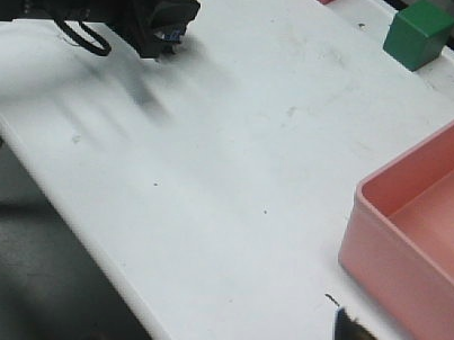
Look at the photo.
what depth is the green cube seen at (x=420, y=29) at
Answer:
About 23.1 inches.
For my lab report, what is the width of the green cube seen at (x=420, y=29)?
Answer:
Somewhere near 2.4 inches.
